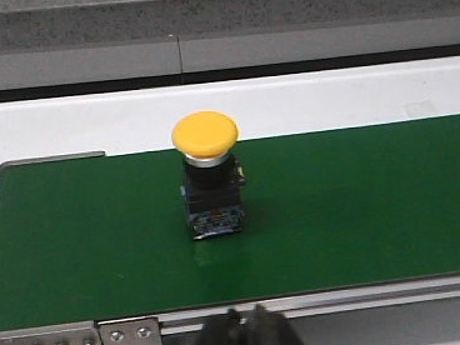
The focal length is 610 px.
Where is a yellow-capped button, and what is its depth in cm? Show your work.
Pixel: (203, 135)
Opposite edges: (173, 135), (238, 135)
Size in pixels = 238 - 173 = 65 px
Real size ≈ 3.8 cm
Depth = focal length · real size / size in pixels = 610 · 3.8 / 65 = 35.7 cm
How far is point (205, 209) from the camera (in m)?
0.372
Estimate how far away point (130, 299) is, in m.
0.357
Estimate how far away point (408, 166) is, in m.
0.430
